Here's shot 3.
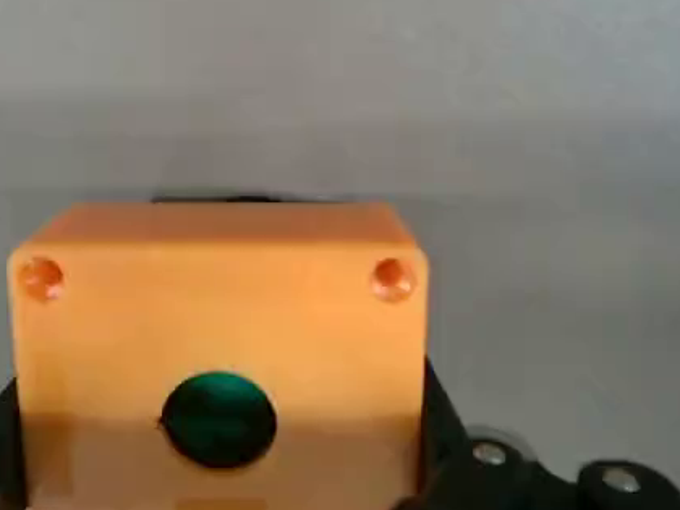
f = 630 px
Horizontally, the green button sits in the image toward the left.
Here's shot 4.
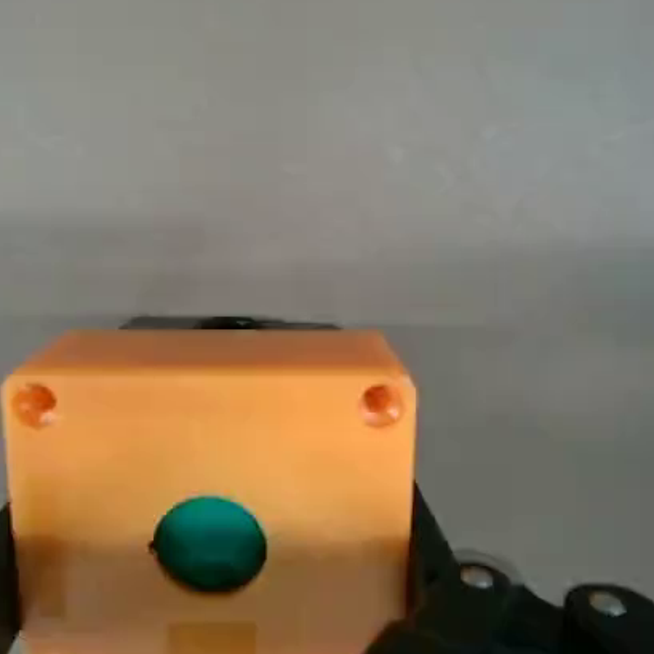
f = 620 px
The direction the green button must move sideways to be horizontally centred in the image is right.
